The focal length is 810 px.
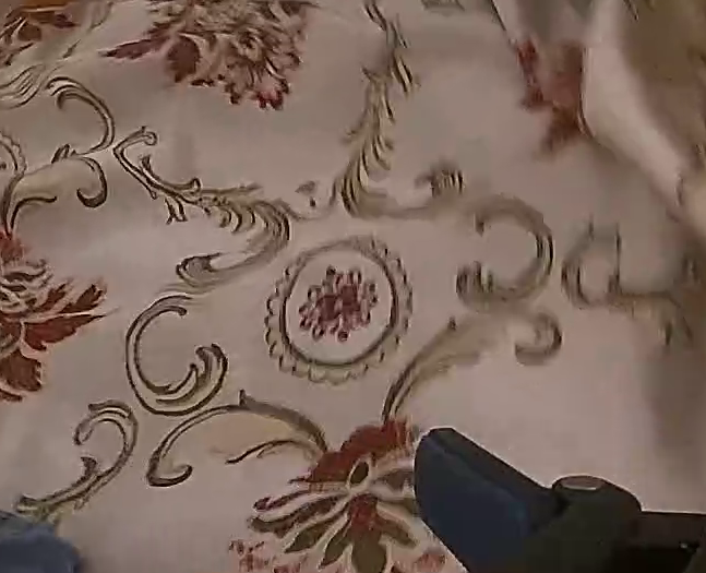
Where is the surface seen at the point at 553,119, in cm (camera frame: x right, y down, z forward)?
(9.3, -7.4, 36.0)

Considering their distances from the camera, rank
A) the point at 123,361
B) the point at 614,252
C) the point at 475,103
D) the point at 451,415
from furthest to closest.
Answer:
1. the point at 475,103
2. the point at 123,361
3. the point at 614,252
4. the point at 451,415

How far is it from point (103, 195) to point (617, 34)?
30.0cm

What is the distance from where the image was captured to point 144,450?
30.7 centimetres

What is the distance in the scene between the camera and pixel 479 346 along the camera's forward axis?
0.946ft

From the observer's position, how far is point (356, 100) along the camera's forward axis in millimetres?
449

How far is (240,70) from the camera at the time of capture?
0.479 metres

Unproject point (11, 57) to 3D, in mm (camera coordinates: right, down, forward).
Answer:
(-267, -184, 590)

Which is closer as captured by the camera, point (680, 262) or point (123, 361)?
point (680, 262)

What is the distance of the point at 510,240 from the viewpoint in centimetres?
34.1

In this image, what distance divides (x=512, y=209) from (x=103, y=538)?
8.46 inches

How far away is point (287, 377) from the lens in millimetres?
316

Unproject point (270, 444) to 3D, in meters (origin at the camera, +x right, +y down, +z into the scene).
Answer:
(-0.029, 0.057, 0.290)

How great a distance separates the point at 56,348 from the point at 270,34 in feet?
0.781

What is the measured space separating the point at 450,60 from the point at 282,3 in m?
0.126

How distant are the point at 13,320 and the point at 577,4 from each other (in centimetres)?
33.7

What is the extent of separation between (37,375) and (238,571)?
0.168 m

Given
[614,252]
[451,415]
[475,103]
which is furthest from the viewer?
[475,103]

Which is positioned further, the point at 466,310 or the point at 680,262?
the point at 466,310

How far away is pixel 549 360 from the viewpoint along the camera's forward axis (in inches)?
10.71

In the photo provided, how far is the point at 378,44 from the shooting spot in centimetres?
43.9

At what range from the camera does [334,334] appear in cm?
32.7

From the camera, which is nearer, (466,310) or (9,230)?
(466,310)
